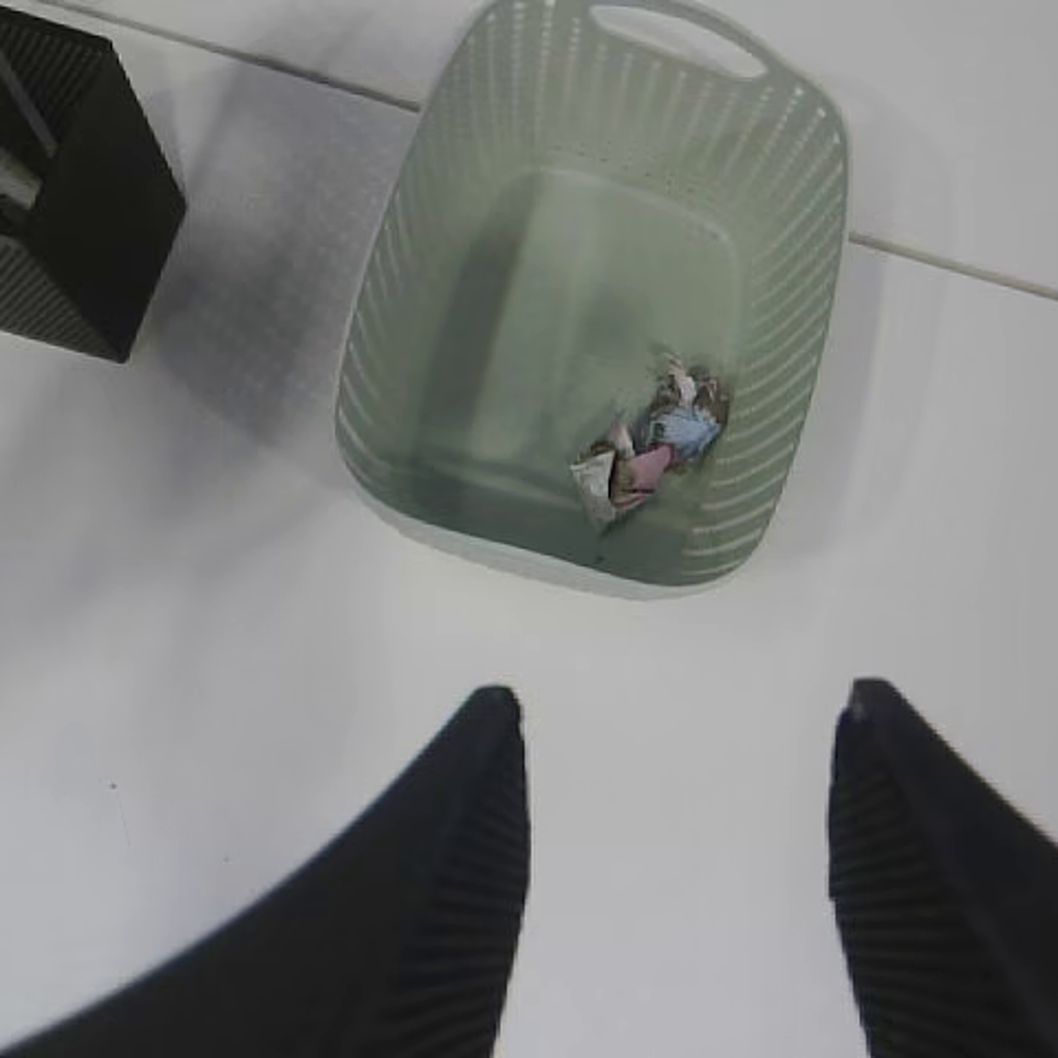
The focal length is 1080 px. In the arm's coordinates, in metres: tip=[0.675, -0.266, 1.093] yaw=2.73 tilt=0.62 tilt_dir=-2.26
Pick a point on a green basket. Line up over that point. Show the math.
Green basket: at (448, 267)
Where the gripper would land: (509, 684)
Error right in the image ≈ -0.027 m
Error up in the image ≈ 0.169 m
Image right, in the arm's axes = (cos(yaw), sin(yaw)) = (cos(2.73), sin(2.73)) = (-0.916, 0.400)
Image up, in the arm's axes = (-sin(yaw), cos(yaw)) = (-0.400, -0.916)
Move = error right · image right + error up · image up = -0.027 · (-0.916, 0.400) + 0.169 · (-0.400, -0.916) = (-0.043, -0.166) m
Target = tip + move = (0.675, -0.266) + (-0.043, -0.166) = (0.632, -0.432) m
Length of the move = √((-0.043)² + (-0.166)²) = 0.171 m
Lined up already (within 0.02 m)? 0.171 ≥ 0.02, so no
